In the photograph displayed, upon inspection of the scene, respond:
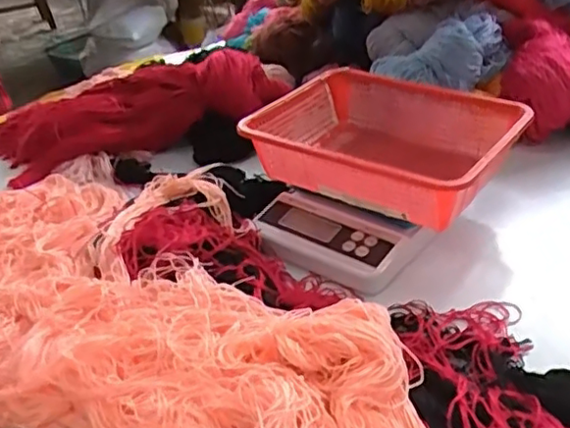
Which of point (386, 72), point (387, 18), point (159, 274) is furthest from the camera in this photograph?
point (387, 18)

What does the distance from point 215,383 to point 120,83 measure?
52.4 centimetres

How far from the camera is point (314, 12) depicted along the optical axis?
36.66 inches

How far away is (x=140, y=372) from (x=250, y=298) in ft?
0.33

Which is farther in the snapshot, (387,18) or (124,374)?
(387,18)

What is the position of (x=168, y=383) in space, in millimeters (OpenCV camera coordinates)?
(-75, 110, 414)

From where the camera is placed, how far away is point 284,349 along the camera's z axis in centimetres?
42.6

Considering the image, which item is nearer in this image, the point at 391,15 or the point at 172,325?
the point at 172,325

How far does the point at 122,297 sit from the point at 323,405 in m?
0.20

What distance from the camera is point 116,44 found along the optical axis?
242.9cm

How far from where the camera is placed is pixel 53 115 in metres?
0.84

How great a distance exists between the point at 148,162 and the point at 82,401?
0.42 meters

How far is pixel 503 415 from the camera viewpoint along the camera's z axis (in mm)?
392

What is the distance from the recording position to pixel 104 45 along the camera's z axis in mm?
2460

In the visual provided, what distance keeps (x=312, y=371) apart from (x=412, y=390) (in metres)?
0.07

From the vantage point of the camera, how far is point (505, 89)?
731mm

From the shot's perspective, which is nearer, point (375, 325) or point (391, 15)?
point (375, 325)

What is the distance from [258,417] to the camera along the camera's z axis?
37.8cm

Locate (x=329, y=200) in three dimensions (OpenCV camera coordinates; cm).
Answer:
(4.4, -1.3, 60.5)

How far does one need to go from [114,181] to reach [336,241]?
1.083ft

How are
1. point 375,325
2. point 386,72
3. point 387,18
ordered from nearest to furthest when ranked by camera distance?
point 375,325
point 386,72
point 387,18

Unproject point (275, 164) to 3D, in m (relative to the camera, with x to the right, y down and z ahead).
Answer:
(-0.009, -0.050, 0.630)

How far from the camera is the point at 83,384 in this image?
43.1 cm
